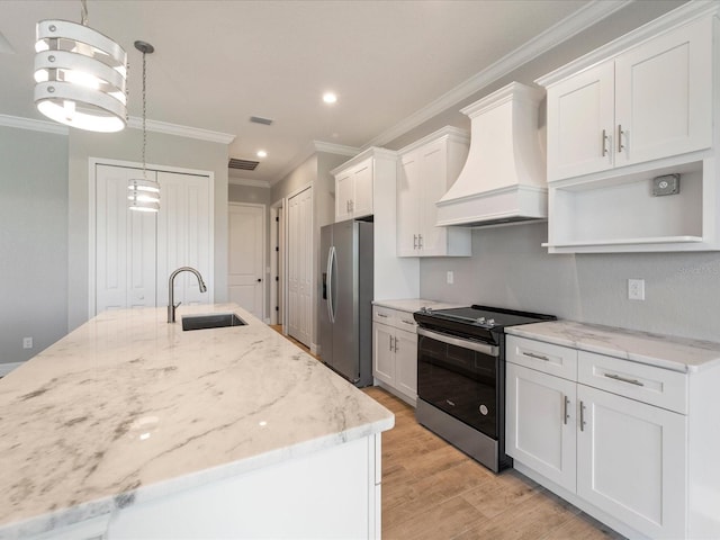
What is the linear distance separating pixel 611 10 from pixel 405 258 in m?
2.41

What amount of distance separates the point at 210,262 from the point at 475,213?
3147 mm

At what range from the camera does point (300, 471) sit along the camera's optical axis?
31.4 inches

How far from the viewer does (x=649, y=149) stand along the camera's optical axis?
5.74 feet

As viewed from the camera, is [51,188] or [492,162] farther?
[51,188]

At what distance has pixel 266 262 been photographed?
22.5 ft

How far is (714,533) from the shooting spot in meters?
1.51

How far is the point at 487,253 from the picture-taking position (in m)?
2.99

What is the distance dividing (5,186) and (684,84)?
18.9ft

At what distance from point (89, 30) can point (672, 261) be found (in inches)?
107

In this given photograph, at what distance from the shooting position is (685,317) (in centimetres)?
184

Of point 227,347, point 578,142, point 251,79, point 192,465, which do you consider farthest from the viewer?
point 251,79

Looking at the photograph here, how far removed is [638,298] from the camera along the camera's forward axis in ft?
6.64

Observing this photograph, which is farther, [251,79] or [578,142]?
[251,79]

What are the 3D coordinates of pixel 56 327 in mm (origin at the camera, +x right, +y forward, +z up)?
(-3497, 4102, -668)

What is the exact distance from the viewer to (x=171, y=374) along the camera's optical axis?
1229 mm

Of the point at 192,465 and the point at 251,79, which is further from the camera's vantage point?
the point at 251,79

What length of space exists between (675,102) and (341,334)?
3.11 meters

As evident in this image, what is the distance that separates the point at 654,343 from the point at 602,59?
153 cm

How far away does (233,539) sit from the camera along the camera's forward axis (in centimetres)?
73

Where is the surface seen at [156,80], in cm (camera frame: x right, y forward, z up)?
(-177, 309, 165)

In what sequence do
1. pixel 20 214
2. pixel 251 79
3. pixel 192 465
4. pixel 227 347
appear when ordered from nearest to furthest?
pixel 192 465, pixel 227 347, pixel 251 79, pixel 20 214

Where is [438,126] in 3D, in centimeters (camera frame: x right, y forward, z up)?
(78, 357, 144)
